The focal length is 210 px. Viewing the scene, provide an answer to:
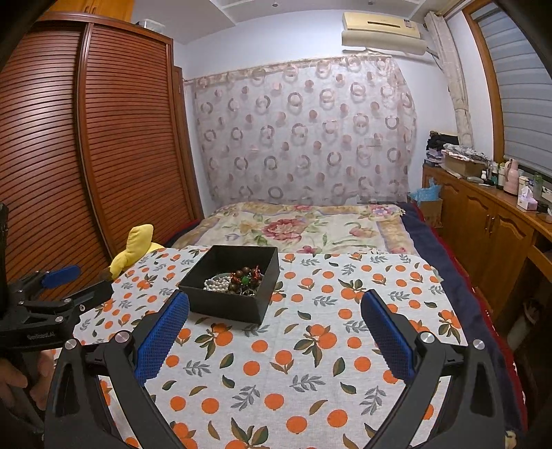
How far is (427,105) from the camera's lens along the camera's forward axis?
144.8cm

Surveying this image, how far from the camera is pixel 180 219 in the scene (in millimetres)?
1313

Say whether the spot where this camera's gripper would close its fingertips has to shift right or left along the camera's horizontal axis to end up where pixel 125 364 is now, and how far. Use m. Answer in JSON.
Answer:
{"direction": "left", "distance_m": 0.051}

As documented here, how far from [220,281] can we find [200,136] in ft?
7.302

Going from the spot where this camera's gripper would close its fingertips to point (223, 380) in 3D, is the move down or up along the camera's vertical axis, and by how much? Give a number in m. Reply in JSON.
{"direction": "down", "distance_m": 0.140}

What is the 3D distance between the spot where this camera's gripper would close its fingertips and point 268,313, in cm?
19.5

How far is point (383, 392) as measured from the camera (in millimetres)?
161

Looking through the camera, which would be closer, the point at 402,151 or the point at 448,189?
the point at 448,189

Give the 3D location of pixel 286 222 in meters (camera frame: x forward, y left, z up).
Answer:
(1.331, -0.072, 0.066)

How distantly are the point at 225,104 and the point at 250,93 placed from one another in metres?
0.295

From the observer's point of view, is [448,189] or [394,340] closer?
[394,340]

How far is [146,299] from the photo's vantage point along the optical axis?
34.6 centimetres

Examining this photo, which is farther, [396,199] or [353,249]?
[396,199]

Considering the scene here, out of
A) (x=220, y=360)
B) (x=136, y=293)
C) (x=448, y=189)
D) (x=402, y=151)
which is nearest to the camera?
(x=220, y=360)

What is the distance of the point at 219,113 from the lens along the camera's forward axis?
6.456ft

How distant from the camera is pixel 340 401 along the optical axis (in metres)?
0.165

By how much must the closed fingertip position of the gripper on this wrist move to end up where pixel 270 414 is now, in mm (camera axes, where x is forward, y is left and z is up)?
(33, 5, -153)

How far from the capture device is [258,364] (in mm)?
225

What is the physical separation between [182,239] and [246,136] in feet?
4.591

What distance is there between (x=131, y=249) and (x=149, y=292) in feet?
1.095

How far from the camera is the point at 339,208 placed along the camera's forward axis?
140.0 cm

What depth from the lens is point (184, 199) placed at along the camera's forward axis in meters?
1.349

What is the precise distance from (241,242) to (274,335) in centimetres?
89.2

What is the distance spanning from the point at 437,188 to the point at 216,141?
2.262 meters

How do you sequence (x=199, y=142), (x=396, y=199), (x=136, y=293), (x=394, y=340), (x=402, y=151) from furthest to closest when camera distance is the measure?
(x=199, y=142)
(x=396, y=199)
(x=402, y=151)
(x=136, y=293)
(x=394, y=340)

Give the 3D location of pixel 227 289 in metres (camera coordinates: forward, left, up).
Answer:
(0.345, 0.080, -0.095)

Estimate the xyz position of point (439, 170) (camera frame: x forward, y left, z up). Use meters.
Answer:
(1.442, -1.493, 0.569)
